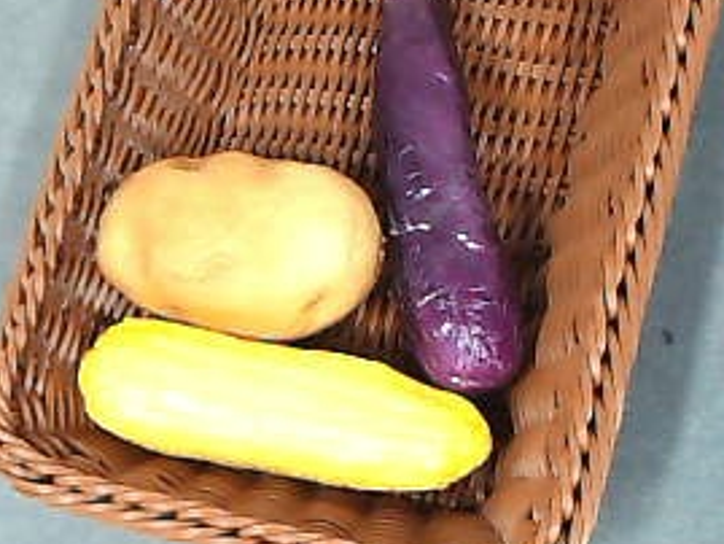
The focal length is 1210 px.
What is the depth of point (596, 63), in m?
0.421
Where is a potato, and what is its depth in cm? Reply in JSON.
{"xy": [243, 243], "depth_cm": 36.7}
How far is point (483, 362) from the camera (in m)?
0.368
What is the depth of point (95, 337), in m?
0.411
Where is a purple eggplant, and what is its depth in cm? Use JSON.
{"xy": [442, 197], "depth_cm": 37.3}
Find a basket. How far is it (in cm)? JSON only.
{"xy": [617, 176], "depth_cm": 36.6}
